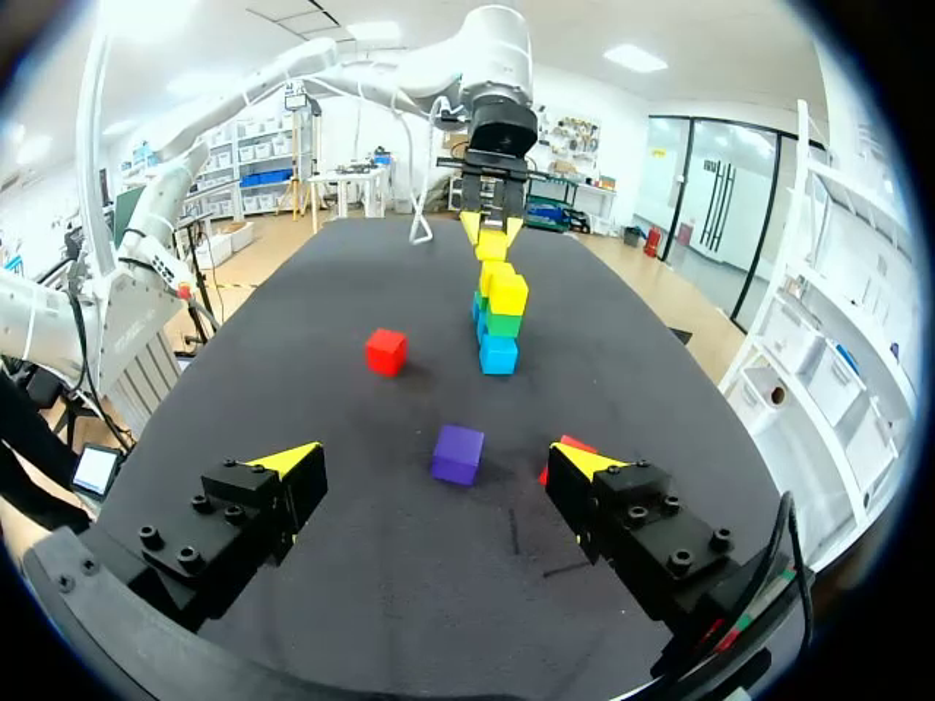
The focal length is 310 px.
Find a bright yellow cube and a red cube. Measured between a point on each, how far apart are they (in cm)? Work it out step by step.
Bright yellow cube: at (491, 249), depth ≈ 32.3 cm
Red cube: at (384, 346), depth ≈ 28.0 cm
Offset in the image plane ≈ 14.9 cm
Depth offset = 32.3 − 28.0 = 4.3 cm
Total distance = √(offset in the image plane² + depth offset²) = √(14.9² + 4.3²) = 15.5 cm
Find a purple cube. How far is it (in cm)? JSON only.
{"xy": [456, 459], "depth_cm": 18.9}
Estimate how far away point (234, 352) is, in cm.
29.5
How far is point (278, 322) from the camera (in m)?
0.349
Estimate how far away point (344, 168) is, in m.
2.493
